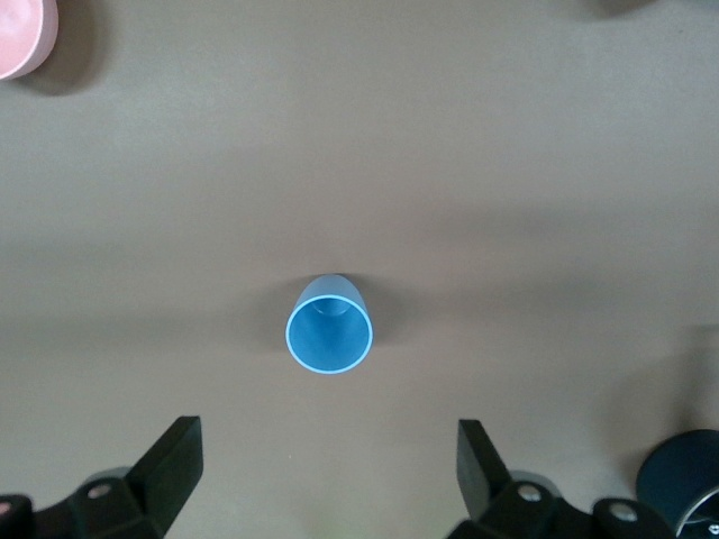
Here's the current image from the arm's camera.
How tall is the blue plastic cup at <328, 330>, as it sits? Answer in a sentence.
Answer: As it sits, the blue plastic cup at <328, 330> is 10.2 cm tall.
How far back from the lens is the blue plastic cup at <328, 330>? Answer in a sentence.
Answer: Along the camera's viewing axis, the blue plastic cup at <328, 330> is 47.9 cm out.
